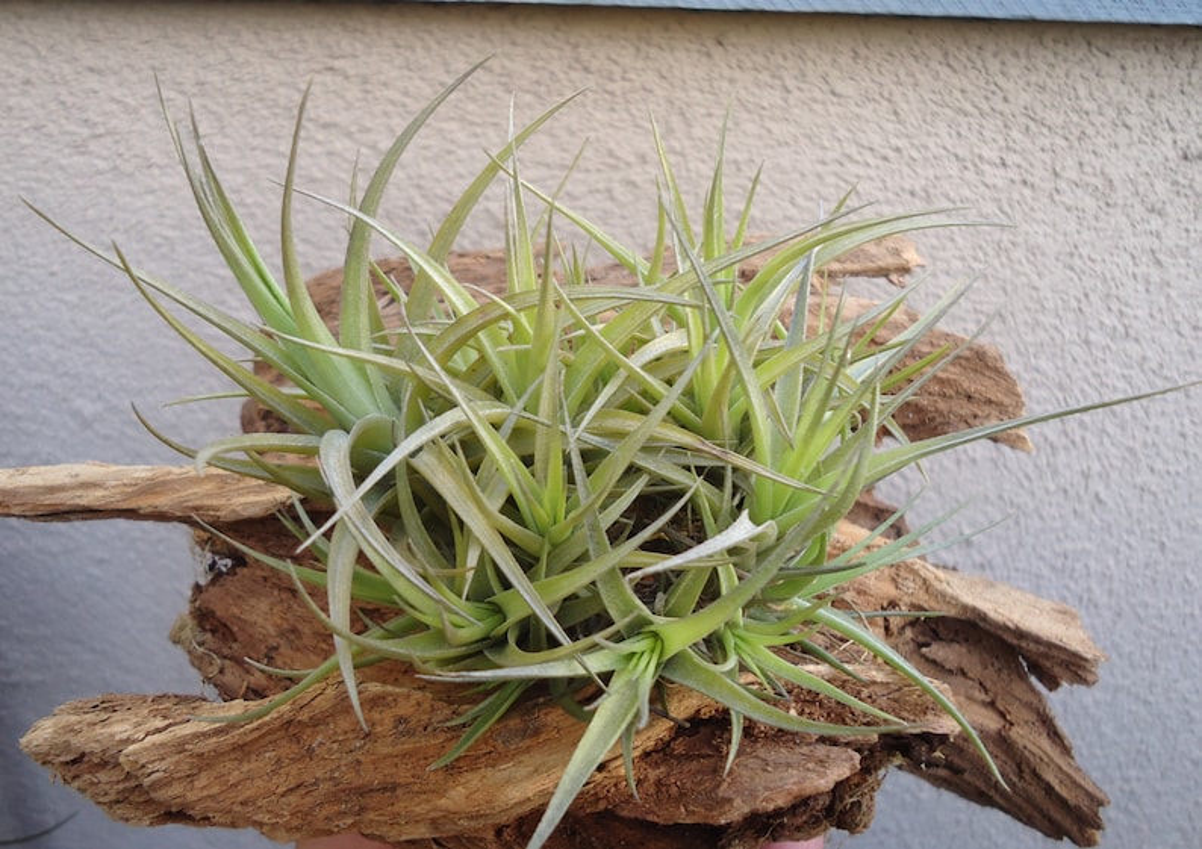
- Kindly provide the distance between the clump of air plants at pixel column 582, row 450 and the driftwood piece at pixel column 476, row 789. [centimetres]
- around 9.0 cm
